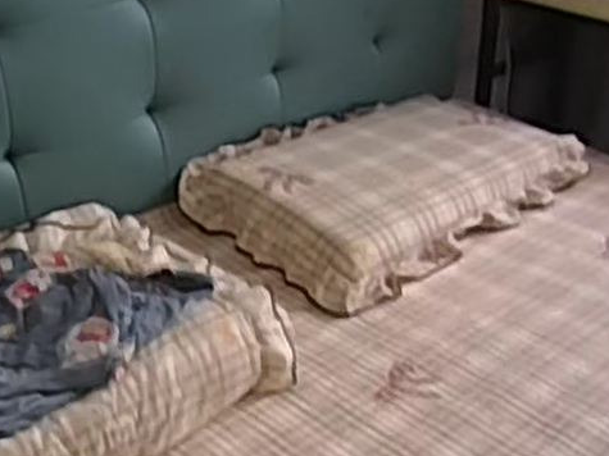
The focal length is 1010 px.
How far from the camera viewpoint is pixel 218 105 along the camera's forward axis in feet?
6.092

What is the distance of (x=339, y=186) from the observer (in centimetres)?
177.5

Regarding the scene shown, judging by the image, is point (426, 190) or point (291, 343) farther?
point (426, 190)

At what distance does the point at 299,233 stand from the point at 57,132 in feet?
1.433

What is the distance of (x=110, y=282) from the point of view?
1.434 m

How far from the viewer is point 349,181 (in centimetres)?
179.7

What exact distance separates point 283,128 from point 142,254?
508 mm

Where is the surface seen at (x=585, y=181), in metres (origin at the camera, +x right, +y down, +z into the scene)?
(0.549, -0.092, 2.030)

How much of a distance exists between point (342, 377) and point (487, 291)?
34.2 cm

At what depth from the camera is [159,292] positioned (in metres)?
1.417

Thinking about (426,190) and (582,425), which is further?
(426,190)

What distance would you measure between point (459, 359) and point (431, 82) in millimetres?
942

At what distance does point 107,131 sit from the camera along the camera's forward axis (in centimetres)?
169.2

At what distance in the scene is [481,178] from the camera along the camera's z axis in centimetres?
185.4

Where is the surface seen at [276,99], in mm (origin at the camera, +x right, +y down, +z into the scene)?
(-55, -249, 1945)

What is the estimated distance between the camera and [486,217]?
72.54 inches

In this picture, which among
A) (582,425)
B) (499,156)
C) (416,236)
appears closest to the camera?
(582,425)

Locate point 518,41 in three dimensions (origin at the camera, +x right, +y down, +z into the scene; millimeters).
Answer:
(567, -497, 2737)

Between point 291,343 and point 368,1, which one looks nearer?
point 291,343

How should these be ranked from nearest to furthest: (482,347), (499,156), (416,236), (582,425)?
(582,425), (482,347), (416,236), (499,156)

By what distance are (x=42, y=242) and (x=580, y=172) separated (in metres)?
1.076

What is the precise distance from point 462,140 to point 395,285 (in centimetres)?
45.3

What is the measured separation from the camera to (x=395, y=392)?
1.449m
